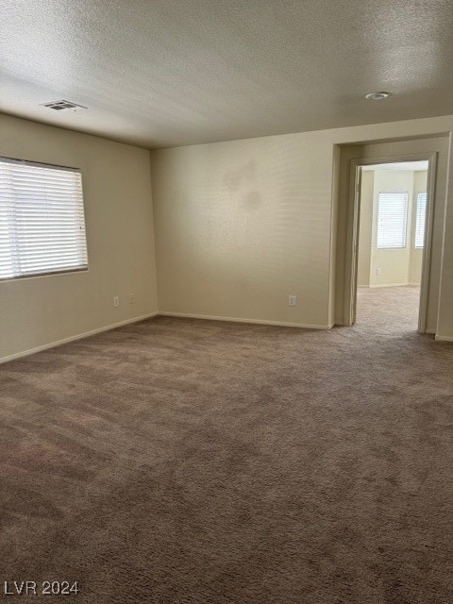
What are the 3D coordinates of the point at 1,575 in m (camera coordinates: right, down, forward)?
(-0.87, 1.05, 1.60)

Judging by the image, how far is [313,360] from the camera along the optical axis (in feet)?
13.5

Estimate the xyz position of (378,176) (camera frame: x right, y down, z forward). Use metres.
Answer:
(3.08, -2.55, 8.38)

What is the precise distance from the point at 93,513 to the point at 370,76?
3.40 m

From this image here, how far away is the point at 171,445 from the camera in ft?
8.35

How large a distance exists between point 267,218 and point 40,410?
3.55 meters

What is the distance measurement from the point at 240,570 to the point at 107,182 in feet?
15.8

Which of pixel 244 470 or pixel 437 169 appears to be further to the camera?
pixel 437 169

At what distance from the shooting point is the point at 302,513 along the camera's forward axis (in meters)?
1.91

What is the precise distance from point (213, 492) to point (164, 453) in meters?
0.49

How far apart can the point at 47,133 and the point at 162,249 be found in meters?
2.28

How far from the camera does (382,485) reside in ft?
6.91

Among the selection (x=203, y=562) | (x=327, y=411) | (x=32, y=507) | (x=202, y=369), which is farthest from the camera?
(x=202, y=369)

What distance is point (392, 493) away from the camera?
2045 millimetres

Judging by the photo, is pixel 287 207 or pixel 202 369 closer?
pixel 202 369

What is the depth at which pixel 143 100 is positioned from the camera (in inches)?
144

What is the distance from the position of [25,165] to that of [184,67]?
226 cm

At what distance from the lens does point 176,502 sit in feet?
6.59

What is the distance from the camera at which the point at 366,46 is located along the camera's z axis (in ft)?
8.62

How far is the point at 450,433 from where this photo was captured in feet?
8.57

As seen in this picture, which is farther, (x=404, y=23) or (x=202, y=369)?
(x=202, y=369)

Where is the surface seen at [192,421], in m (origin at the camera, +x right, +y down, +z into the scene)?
(-0.23, 0.82, 2.86)

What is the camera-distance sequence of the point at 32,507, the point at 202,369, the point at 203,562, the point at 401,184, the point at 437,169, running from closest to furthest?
the point at 203,562, the point at 32,507, the point at 202,369, the point at 437,169, the point at 401,184
